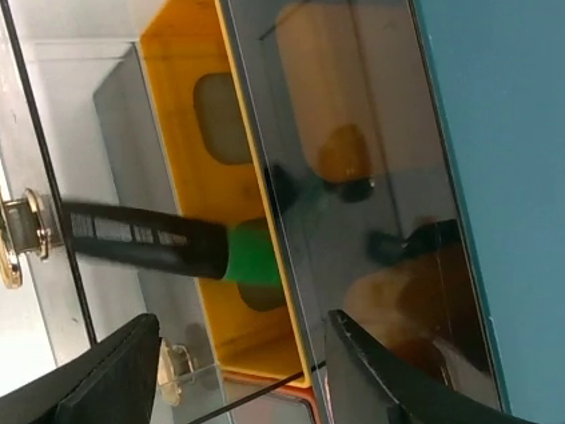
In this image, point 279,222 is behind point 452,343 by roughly 2 inches.
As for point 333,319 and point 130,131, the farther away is point 130,131.
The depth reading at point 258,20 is 7 inches.
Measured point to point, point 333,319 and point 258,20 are 4 inches apart.
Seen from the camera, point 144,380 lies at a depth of 5 inches.
